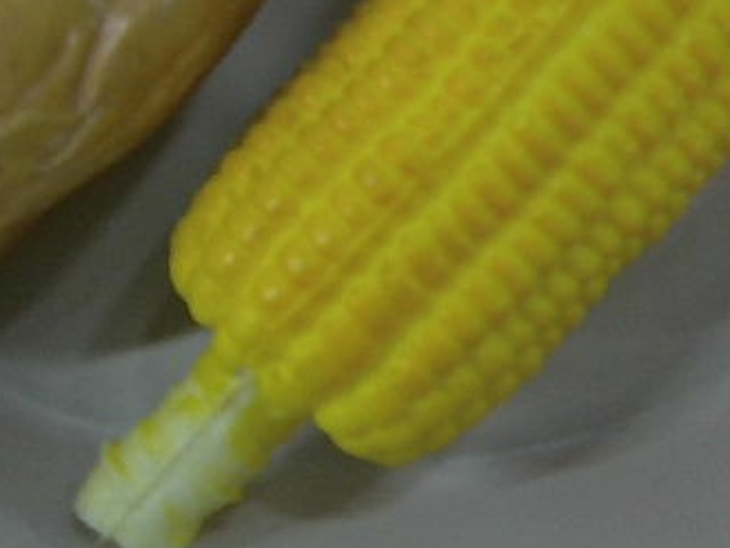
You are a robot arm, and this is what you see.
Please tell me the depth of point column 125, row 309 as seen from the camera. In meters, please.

0.155 meters

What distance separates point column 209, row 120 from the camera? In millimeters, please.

156 millimeters

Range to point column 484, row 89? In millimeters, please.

126 millimeters

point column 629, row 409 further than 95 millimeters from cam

yes

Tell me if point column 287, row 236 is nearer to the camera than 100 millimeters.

no

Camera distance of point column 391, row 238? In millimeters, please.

126 millimeters

